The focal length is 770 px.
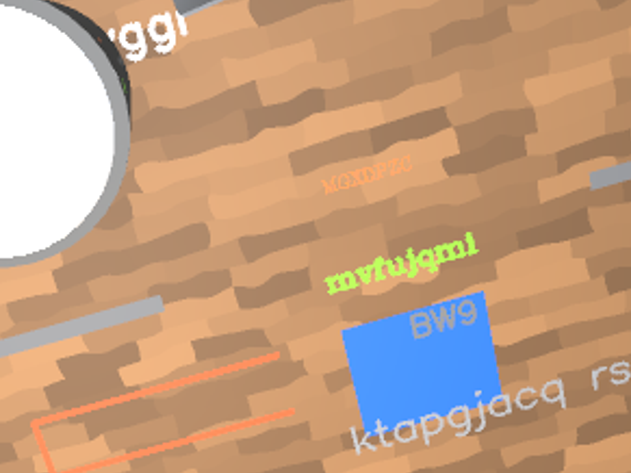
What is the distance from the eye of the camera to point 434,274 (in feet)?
1.14

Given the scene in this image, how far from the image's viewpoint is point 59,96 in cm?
18.9

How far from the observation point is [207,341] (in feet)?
1.09

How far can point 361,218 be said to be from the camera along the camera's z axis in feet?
1.10

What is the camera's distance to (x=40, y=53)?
0.18 meters

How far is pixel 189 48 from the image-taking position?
11.79 inches
